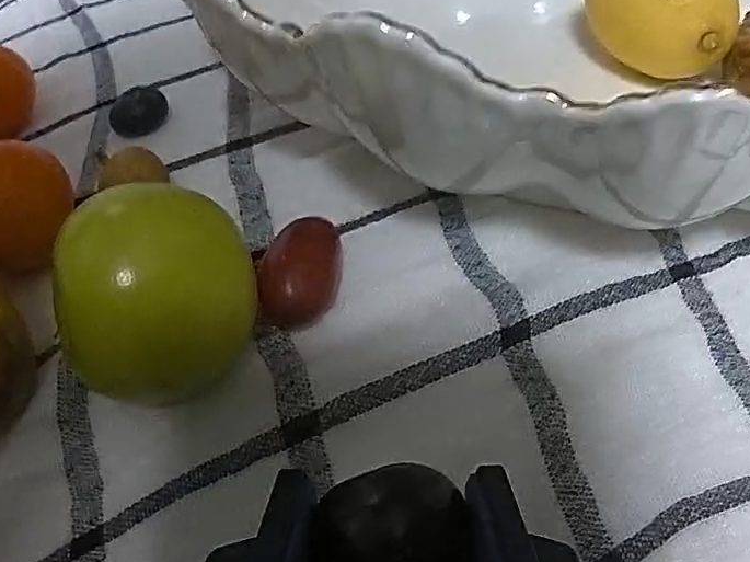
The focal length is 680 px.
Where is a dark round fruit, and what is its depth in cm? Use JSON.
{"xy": [391, 538], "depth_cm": 10.7}
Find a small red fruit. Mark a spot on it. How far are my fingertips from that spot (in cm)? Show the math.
Where the fingertips would meet: at (394, 496), depth ~ 12.9 cm
Small red fruit: at (300, 270), depth ~ 15.9 cm
Forward = object depth - fingertip depth = 15.9 - 12.9 = 3.0 cm
Right of the fingertips ~ -2.2 cm
Down from the fingertips ~ -4.6 cm
Total distance = sqrt(forward**2 + right**2 + down**2) = sqrt(3.0**2 + (-2.2)**2 + (-4.6)**2) = 5.9 cm
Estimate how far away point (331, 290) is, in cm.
16.3
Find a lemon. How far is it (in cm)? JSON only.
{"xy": [659, 14], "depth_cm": 18.7}
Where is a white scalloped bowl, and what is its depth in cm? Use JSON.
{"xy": [489, 127], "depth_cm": 12.7}
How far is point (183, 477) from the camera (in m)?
0.139
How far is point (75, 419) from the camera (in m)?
0.149
